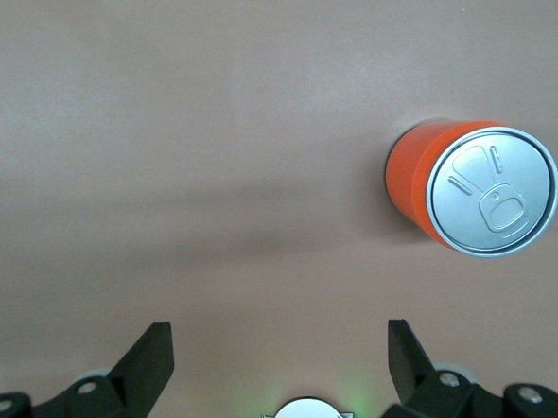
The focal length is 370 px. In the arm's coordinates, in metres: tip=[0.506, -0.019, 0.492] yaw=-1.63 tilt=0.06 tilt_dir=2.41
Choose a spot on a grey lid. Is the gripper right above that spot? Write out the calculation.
Grey lid: at (493, 186)
Going straight down, the gripper lands at: (307, 180)
Error right in the picture ≈ 0.233 m
Error up in the picture ≈ 0.018 m
Picture right, in the arm's axes = (cos(yaw), sin(yaw)) = (cos(-1.63), sin(-1.63)) = (-0.059, -0.998)
Picture up, in the arm's axes = (-sin(yaw), cos(yaw)) = (0.998, -0.059)
Move = error right × picture right + error up × picture up = 0.233 × (-0.059, -0.998) + 0.018 × (0.998, -0.059) = (0.004, -0.234) m
Goal = tip + move = (0.506, -0.019) + (0.004, -0.234) = (0.510, -0.253) m
Distance to move = √(0.004² + (-0.234)²) = 0.234 m
Lined up (within 0.02 m)? 0.234 ≥ 0.02, so no
